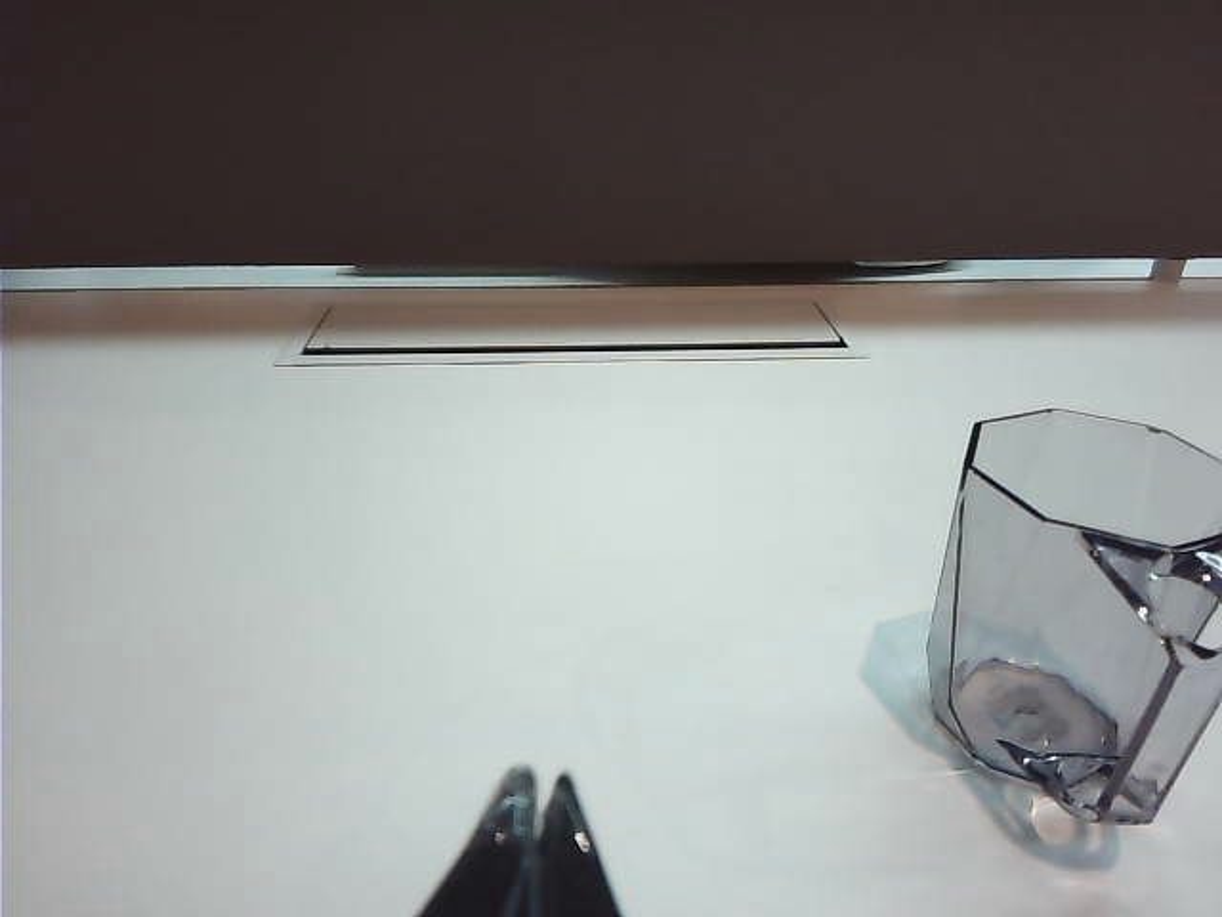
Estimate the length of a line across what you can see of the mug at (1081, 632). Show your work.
Actual size ≈ 12.2 cm
Edges: (1048, 798), (1124, 420)
Apparent size = √((1124 − 1048)² + (798 − 420)²) = 386 px
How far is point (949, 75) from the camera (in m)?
0.627
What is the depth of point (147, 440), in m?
0.485
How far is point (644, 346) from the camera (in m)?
0.608
